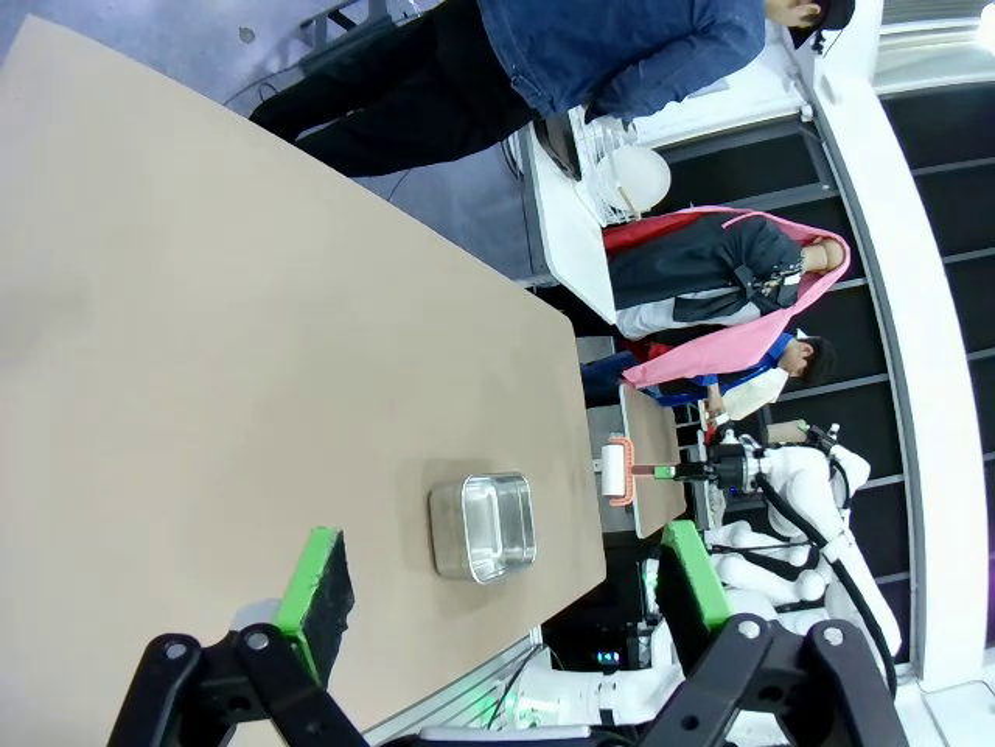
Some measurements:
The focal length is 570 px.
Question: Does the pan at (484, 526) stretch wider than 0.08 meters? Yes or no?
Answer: yes

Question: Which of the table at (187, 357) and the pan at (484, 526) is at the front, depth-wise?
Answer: the table

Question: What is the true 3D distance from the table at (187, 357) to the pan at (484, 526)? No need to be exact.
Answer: ~41 centimeters

